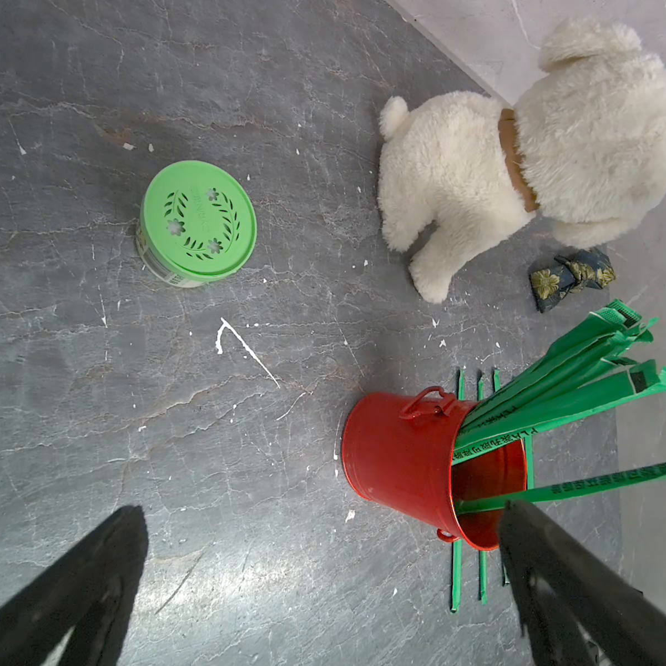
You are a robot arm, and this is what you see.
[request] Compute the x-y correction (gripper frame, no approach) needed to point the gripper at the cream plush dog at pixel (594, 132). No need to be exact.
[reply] In the gripper frame, pointing the fingers straight at the cream plush dog at pixel (594, 132) calls for a shift of 0.19 m to the right and 0.08 m up.
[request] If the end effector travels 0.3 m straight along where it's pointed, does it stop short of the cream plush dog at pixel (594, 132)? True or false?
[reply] False.
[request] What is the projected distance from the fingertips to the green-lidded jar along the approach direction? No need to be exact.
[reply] Measured along the approach axis, the fingertips are short of the green-lidded jar by 0.16 m.
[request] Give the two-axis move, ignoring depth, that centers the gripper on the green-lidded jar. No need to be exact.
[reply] Aiming the tool tip at the green-lidded jar without moving forward requires 0.08 m to the left and 0.04 m up.
